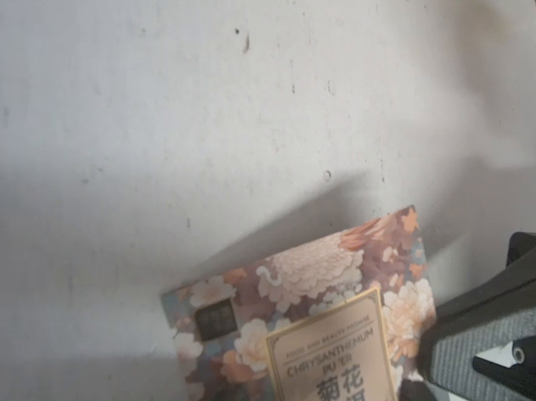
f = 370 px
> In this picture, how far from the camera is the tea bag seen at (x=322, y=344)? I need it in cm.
The depth at the tea bag seen at (x=322, y=344) is 11.2 centimetres.
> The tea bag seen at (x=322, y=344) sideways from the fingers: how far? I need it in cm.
The lateral offset of the tea bag seen at (x=322, y=344) from the gripper fingertips is 0.5 centimetres to the right.
